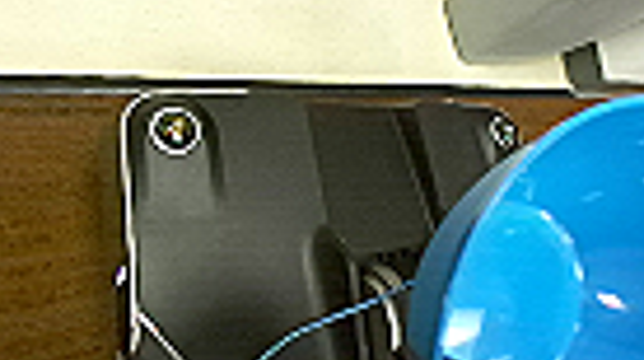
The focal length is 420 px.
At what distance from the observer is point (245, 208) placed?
0.497 metres

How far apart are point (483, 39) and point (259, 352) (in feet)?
2.527

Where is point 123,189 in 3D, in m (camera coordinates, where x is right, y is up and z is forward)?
(-0.210, -0.010, 0.463)

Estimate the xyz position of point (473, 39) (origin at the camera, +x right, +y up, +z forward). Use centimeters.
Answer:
(33.0, 30.5, 90.6)

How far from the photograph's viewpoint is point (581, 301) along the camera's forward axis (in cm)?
20.1

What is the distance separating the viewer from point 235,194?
49.9 cm

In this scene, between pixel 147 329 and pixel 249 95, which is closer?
pixel 147 329

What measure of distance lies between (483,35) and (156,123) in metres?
0.727

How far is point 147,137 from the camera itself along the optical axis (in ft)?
1.564

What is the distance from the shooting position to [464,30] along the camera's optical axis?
36.53 inches

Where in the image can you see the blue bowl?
(585,245)

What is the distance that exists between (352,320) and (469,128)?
0.402 metres

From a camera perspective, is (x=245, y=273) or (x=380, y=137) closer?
(x=245, y=273)

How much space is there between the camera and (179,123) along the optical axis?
0.486m

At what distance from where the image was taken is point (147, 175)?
46.9cm

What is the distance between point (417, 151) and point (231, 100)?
0.294 metres

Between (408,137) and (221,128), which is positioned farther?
(408,137)

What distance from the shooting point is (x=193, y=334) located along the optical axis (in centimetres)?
43.4
